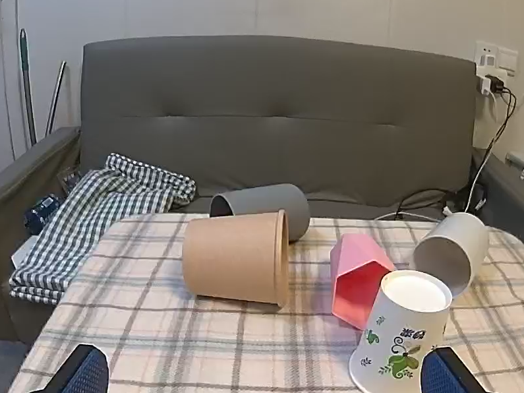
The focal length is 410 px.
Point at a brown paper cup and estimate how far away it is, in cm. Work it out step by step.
Pixel: (236, 257)
Edge pixels: (182, 260), (287, 258)
Size in pixels = sqrt((287 - 182)^2 + (260 - 258)^2) = 105 px
Actual size ≈ 9.1 cm
Distance from the camera = focal length * actual size / size in pixels = 410 * 9.1 / 105 = 35.5 cm
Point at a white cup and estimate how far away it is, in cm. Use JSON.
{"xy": [404, 328], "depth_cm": 25.2}
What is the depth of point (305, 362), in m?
0.311
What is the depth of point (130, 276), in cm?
40.6
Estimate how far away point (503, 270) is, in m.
0.445
